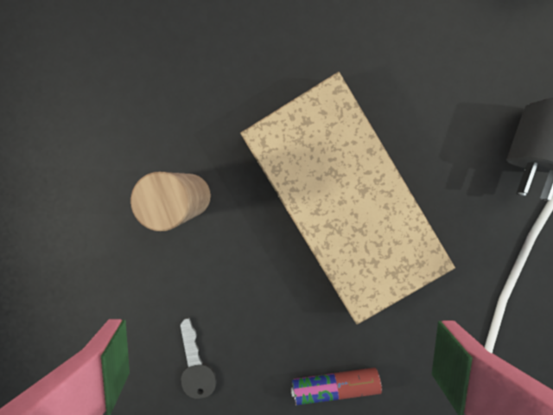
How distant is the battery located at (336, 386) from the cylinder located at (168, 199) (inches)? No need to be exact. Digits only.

6

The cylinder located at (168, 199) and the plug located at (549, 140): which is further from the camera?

plug

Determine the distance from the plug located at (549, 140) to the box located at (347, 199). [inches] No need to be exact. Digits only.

4

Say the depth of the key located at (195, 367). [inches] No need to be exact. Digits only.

10

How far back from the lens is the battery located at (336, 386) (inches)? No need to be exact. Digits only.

10

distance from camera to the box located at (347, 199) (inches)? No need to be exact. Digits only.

9

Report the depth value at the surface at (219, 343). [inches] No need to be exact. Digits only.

10

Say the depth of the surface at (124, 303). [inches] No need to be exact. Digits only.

10

